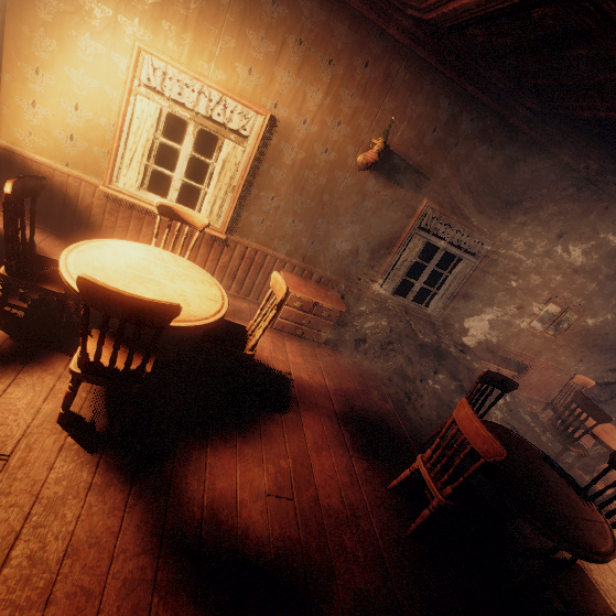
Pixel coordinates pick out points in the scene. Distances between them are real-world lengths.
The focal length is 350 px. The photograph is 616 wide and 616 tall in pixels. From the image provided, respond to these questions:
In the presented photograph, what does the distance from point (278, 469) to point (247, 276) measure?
9.99ft

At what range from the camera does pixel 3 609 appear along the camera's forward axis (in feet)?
5.06

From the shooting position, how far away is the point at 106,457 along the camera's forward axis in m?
2.37

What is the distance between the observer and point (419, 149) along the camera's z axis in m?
4.91

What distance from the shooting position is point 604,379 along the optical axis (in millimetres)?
8136

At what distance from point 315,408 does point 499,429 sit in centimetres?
198

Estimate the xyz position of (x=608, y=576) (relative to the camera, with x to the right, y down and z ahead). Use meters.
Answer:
(3.30, 2.96, 3.83)

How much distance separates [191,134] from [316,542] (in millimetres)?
4479

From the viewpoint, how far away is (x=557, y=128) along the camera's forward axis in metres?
4.91

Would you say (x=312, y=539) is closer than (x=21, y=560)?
No

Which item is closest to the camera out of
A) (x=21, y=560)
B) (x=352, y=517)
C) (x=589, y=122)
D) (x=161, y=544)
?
(x=21, y=560)

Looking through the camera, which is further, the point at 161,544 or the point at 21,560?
the point at 161,544

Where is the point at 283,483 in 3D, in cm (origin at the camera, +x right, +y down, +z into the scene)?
(-21, 148, 288)

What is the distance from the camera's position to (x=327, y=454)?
3416 mm

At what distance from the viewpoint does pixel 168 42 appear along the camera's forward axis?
3.87 m

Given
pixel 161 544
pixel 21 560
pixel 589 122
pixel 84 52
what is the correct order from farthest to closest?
pixel 589 122 > pixel 84 52 > pixel 161 544 > pixel 21 560

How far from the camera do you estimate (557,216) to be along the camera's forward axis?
19.1 feet

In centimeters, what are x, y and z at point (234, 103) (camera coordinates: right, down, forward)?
(-86, -237, 420)

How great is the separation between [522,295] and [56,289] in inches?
274

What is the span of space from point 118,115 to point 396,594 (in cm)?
532

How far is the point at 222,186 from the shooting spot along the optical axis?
4622 millimetres

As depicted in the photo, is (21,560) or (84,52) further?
(84,52)

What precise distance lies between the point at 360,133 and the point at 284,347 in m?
2.95
